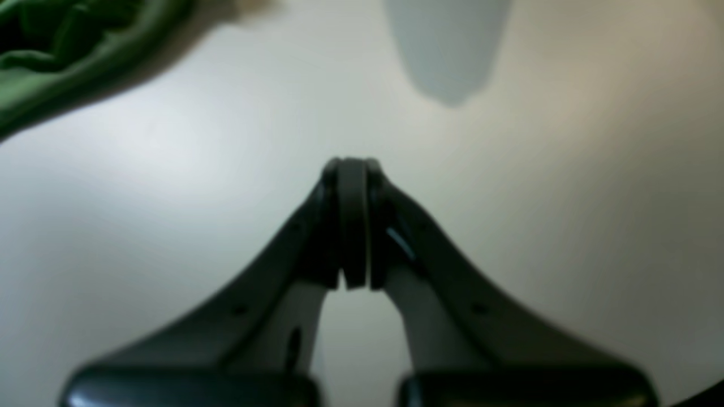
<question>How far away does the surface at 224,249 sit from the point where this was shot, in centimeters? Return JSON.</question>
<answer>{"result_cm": 19.8}</answer>
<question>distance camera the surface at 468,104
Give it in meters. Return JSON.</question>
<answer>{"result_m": 0.229}</answer>
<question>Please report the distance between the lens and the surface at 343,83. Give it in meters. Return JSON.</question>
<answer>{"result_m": 0.226}</answer>
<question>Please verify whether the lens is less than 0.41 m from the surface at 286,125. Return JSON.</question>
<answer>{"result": true}</answer>
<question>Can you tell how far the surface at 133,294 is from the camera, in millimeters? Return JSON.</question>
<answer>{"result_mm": 190}</answer>
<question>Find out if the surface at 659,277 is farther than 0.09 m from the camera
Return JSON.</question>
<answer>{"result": true}</answer>
